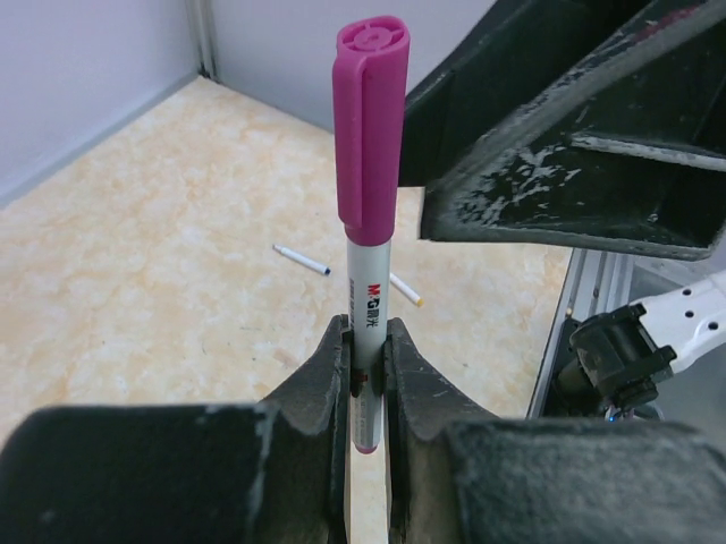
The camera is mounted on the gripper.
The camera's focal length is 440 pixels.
In the real scene, the surface at (x=247, y=120) and the surface at (x=188, y=326) are separated by 15 in, point to point.
The camera sees the surface at (x=497, y=305) at a depth of 23 in.
The distance from the camera to the surface at (x=415, y=255) is 24 in.
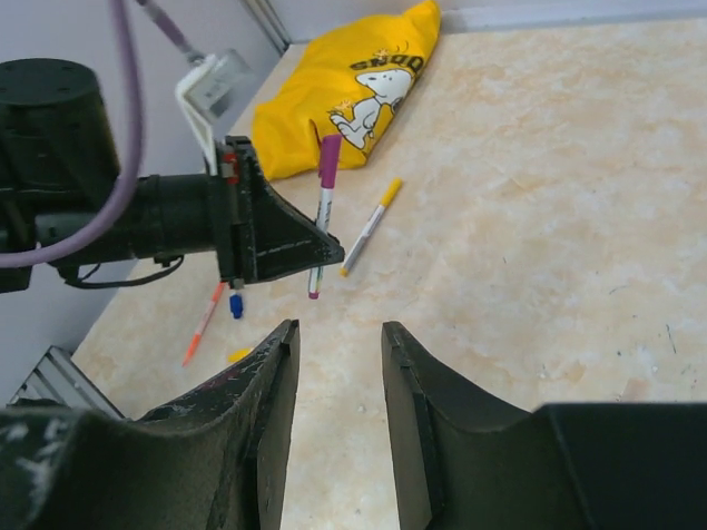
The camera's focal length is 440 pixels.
In the real scene, the surface at (x=437, y=457) and the surface at (x=460, y=23) are separated by 29 in, point to point.
The camera sees the surface at (x=471, y=330) at a depth of 17 in.
The distance from the camera to the surface at (x=223, y=79) is 10 in.
